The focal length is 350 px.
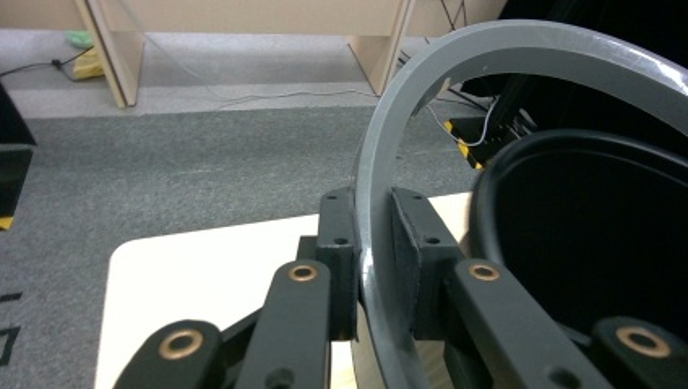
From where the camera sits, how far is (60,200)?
1167 mm

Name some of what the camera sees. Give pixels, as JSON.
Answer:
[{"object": "ring", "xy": [521, 42]}]

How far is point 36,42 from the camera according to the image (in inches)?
65.48

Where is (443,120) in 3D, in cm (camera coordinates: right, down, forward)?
(51.4, -38.2, 180.3)

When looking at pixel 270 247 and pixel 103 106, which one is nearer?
pixel 270 247

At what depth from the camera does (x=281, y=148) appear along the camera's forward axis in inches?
58.59

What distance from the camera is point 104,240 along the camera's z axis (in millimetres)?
1103

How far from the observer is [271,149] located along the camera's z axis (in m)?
1.47

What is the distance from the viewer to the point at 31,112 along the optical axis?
1392mm

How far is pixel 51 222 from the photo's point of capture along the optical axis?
43.80 inches

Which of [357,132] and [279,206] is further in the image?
[357,132]

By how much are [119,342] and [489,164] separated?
0.40m

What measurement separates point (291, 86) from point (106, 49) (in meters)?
0.79

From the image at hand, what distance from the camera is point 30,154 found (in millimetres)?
1259

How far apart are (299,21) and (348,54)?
674 millimetres

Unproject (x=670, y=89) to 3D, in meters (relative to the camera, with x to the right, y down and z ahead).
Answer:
(0.153, -0.049, 0.163)

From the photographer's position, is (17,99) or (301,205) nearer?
(301,205)

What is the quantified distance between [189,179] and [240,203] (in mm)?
226
